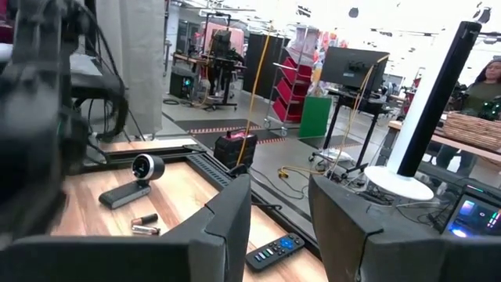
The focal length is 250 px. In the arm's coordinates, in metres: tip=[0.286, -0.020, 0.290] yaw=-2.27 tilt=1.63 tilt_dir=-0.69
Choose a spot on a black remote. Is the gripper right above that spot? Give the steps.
Black remote: at (273, 251)
Spot straight below the gripper: below the image
Gap right in the image ≈ 0.074 m
Gap up in the image ≈ 0.296 m
Image right, in the arm's axes = (cos(yaw), sin(yaw)) = (cos(-2.27), sin(-2.27)) = (-0.644, -0.765)
Image up, in the arm's axes = (-sin(yaw), cos(yaw)) = (0.765, -0.644)
Move = gap right × image right + gap up × image up = 0.074 × (-0.644, -0.765) + 0.296 × (0.765, -0.644) = (0.179, -0.247) m
Goal = tip + move = (0.286, -0.020) + (0.179, -0.247) = (0.465, -0.267) m
Distance to move = √(0.179² + (-0.247)²) = 0.305 m
Lined up (within 0.02 m)? 0.305 ≥ 0.02, so no
